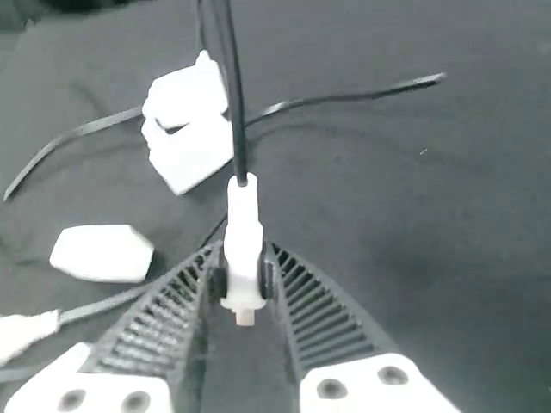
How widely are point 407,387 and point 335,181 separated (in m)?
0.16

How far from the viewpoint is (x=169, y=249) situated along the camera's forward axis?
0.756 ft

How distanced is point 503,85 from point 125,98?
0.861 ft

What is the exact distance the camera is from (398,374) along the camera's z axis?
0.08 meters

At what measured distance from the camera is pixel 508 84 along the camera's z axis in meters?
0.23

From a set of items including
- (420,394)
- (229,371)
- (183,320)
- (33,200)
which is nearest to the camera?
(420,394)

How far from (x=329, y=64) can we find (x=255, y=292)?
0.642 ft

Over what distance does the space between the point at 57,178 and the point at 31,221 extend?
0.04 metres

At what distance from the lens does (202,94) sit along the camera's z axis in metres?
0.26

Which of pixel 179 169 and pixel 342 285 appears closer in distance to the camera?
pixel 342 285

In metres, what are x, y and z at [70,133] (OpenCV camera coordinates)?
(-0.154, -0.052, 0.303)

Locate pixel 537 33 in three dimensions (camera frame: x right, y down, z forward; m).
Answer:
(0.166, -0.104, 0.242)

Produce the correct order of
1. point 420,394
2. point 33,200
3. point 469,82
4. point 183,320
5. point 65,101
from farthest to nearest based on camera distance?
point 65,101
point 33,200
point 469,82
point 183,320
point 420,394

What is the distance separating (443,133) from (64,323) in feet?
0.79

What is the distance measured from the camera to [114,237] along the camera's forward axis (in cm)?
20.9

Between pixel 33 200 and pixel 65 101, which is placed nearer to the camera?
pixel 33 200

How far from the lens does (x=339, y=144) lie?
0.24 m

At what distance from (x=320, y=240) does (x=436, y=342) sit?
7.2 cm

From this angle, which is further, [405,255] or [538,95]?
[538,95]

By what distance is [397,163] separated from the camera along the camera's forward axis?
222mm

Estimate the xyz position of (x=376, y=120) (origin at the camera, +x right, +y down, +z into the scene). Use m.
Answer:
(0.065, -0.049, 0.240)

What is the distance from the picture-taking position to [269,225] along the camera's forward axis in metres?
0.22

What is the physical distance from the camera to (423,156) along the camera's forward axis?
0.22 m
